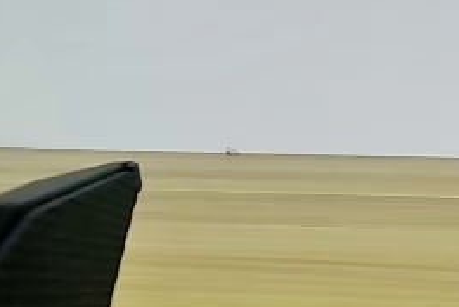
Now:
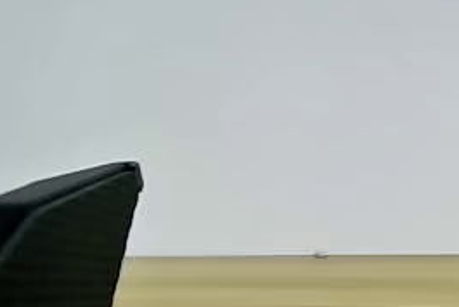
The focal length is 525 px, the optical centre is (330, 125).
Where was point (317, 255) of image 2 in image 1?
[228, 153]
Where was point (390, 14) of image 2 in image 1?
out of view
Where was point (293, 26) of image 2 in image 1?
out of view
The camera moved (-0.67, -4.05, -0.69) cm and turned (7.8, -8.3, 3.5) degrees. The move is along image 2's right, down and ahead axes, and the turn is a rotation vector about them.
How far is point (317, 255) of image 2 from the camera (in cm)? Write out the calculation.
Same point in image 1: (228, 153)
Lens distortion: small
Without the rotation = (228, 153) rotated by (-7.8, 8.3, -3.5) degrees = (308, 229)
Shift in y = 229 - 255 = -26 px
Pixels from centre = 229 - 125 = 104 px
Depth = (focal length * move down - pixels from centre * move ahead) / shift = (525 * (-4.05) - 104 * (-0.69)) / (-26) = (-2126.25 - (-71.76)) / (-26) = -2054.49 / (-26) = 79.0 cm
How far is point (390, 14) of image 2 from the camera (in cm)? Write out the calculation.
Same point in image 1: out of view, so can't triangulate
Depth ~ 72.9 cm
